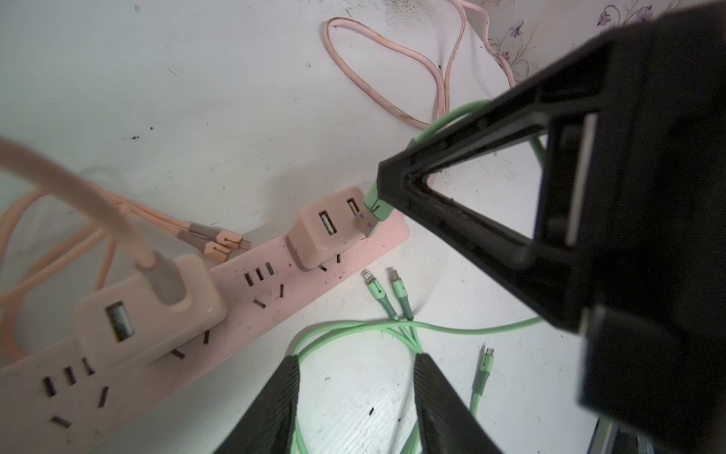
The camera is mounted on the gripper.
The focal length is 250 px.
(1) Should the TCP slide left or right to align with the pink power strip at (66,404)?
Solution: Left.
